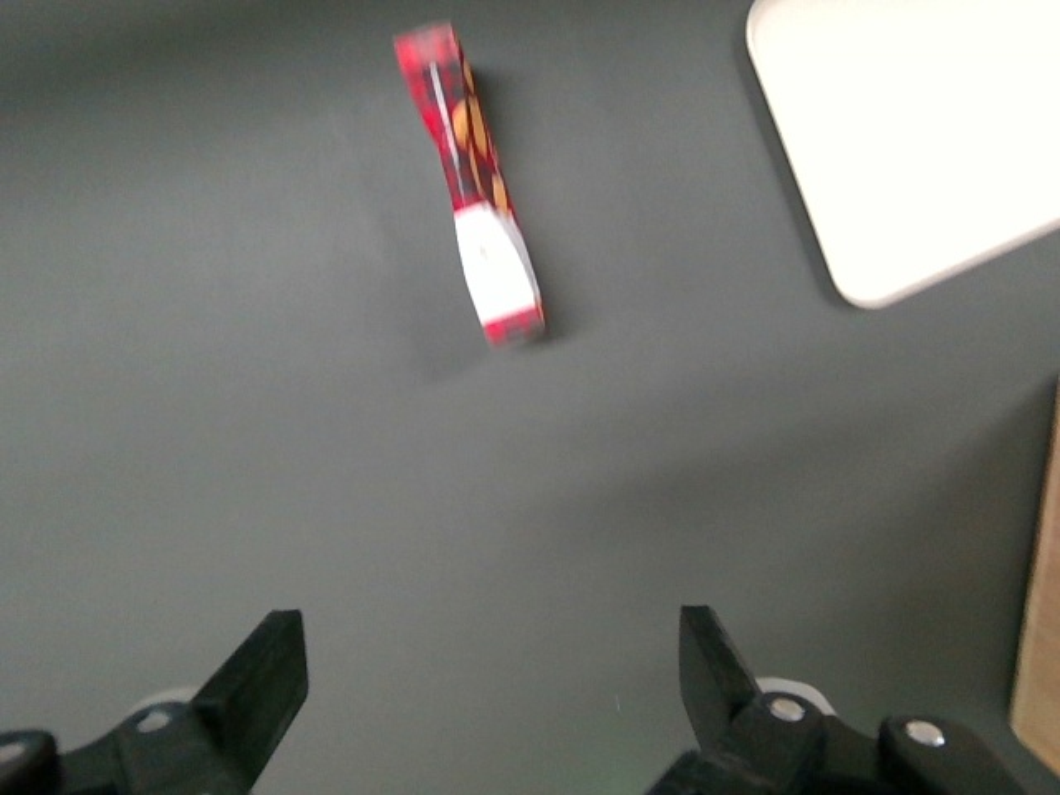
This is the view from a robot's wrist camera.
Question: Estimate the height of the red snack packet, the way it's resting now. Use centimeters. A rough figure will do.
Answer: I'd say 11 cm.

